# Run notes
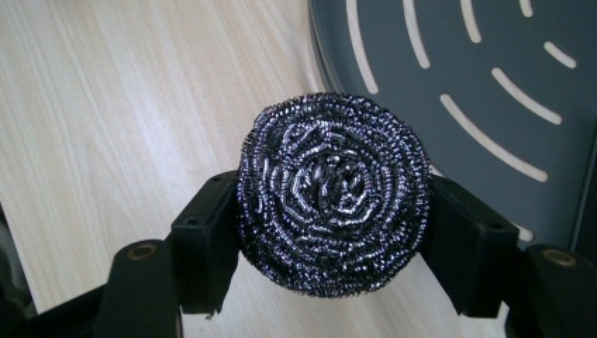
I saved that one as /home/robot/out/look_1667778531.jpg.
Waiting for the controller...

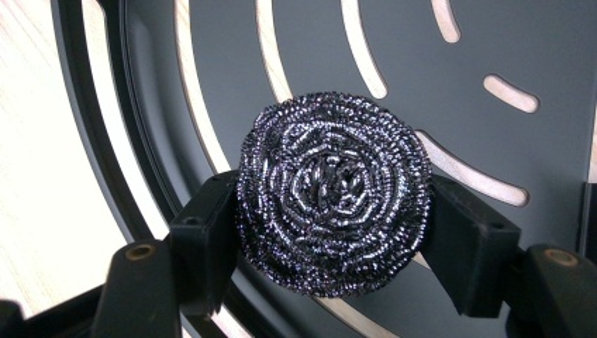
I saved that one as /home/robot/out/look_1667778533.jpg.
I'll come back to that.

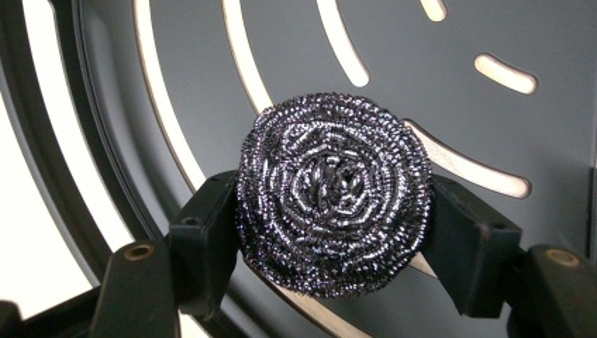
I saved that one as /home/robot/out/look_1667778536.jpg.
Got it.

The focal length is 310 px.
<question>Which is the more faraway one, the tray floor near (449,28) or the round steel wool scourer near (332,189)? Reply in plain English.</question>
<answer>Of the tray floor near (449,28) and the round steel wool scourer near (332,189), the one sitting further away is the tray floor.</answer>
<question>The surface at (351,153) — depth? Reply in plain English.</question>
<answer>The distance from the camera to the surface at (351,153) is 68 mm.</answer>
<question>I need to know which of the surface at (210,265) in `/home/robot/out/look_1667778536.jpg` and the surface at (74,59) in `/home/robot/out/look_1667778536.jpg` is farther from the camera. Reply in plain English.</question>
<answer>Of the surface at (210,265) in `/home/robot/out/look_1667778536.jpg` and the surface at (74,59) in `/home/robot/out/look_1667778536.jpg`, the more distant from the viewpoint is the surface at (74,59) in `/home/robot/out/look_1667778536.jpg`.</answer>
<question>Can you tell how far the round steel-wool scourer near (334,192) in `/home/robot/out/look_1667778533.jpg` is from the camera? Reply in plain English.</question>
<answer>Measured from the camera, the round steel-wool scourer near (334,192) in `/home/robot/out/look_1667778533.jpg` is 66 mm away.</answer>
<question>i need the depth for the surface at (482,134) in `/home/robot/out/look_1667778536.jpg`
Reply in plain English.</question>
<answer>From the lens, the surface at (482,134) in `/home/robot/out/look_1667778536.jpg` is about 119 mm away.</answer>
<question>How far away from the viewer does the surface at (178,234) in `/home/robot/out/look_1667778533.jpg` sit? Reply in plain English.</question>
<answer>From the look of it, the surface at (178,234) in `/home/robot/out/look_1667778533.jpg` is 61 mm from the camera.</answer>
